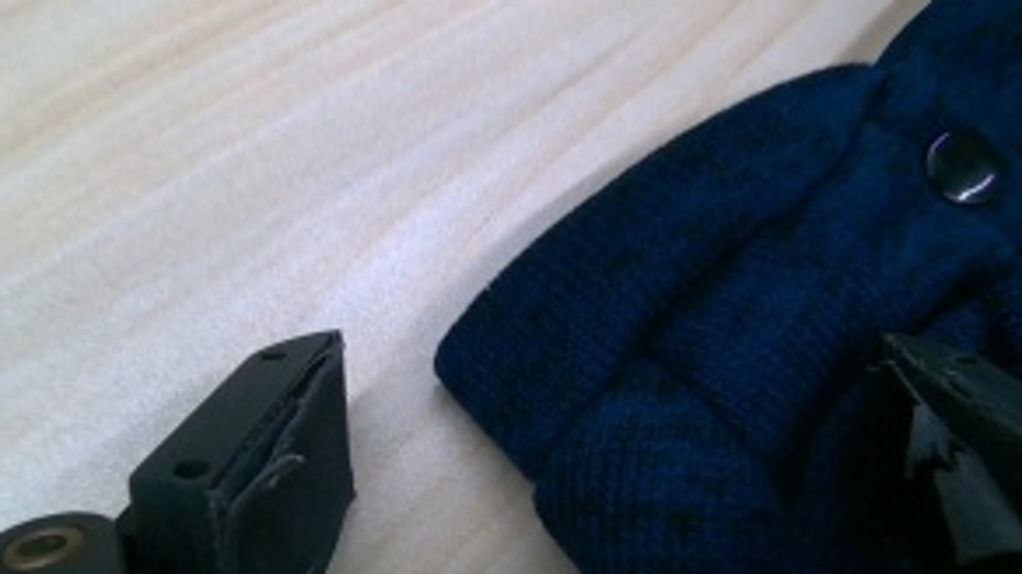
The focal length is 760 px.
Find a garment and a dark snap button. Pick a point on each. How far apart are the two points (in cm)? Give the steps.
Garment: pixel (778, 379), depth ≈ 8.9 cm
Dark snap button: pixel (960, 166), depth ≈ 10.4 cm
Gap across the image ≈ 4.2 cm
Depth gap = 10.4 − 8.9 = 1.5 cm
Total distance = √(gap across the image² + depth gap²) = √(4.2² + 1.5²) = 4.5 cm
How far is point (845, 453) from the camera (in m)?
0.09
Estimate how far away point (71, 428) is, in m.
0.11
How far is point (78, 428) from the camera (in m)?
0.11
